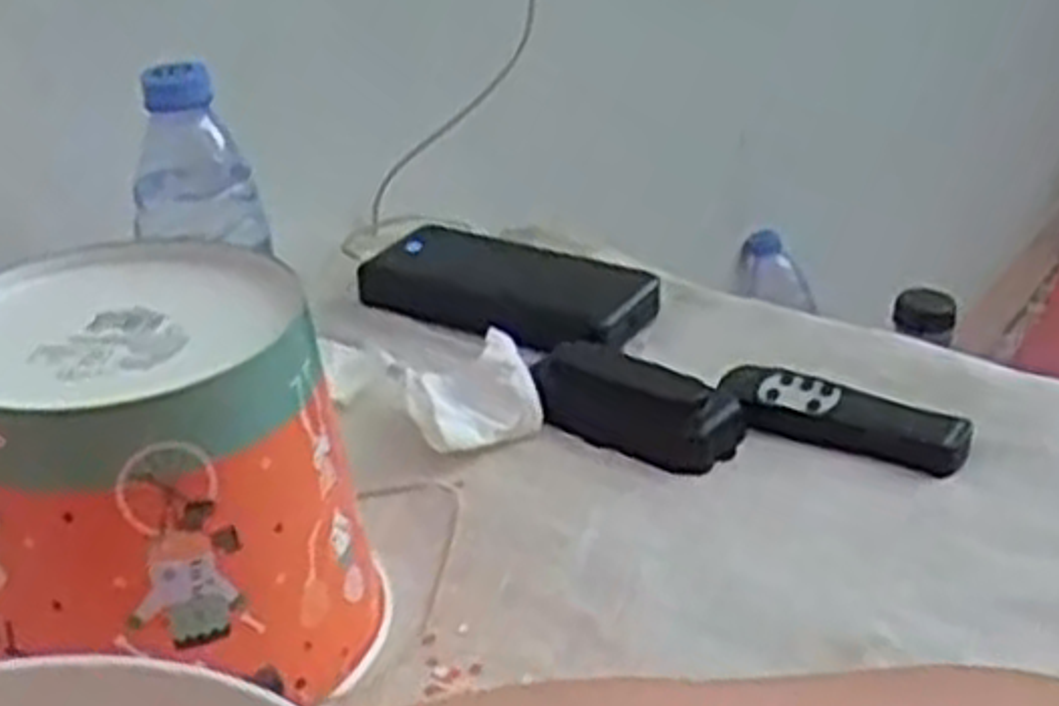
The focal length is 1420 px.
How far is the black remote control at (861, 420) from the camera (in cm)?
63.2
